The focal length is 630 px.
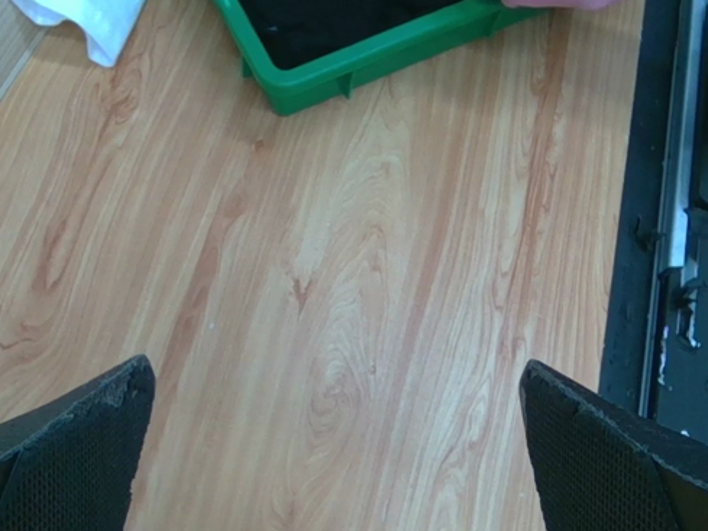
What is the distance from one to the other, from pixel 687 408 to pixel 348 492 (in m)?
0.228

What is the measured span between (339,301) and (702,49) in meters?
0.365

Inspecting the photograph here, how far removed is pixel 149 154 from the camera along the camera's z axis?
430 millimetres

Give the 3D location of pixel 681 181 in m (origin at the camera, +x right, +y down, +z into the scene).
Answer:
(0.243, -0.062, 0.471)

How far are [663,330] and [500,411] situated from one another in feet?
0.436

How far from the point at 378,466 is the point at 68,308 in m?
0.216

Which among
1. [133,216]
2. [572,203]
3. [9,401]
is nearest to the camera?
[9,401]

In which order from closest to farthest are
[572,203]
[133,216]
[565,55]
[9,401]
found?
[9,401] < [133,216] < [572,203] < [565,55]

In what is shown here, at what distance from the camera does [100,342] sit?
0.381 meters

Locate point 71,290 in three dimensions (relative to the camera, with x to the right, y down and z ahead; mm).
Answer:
(-179, 16, 391)

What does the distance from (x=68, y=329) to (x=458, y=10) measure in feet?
1.070

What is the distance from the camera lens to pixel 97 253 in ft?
1.316

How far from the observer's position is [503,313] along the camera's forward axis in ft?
1.372

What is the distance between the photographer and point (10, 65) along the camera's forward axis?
16.95 inches

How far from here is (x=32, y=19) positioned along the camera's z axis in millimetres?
423

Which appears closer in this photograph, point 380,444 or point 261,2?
point 380,444

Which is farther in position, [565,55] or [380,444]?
[565,55]

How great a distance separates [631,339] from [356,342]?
198 millimetres

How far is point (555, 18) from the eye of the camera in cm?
51.4

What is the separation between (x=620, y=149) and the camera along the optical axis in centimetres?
47.5

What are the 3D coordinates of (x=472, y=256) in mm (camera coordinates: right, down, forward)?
(81, -5, 430)

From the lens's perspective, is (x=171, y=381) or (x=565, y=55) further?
(x=565, y=55)

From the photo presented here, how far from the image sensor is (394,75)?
0.476m
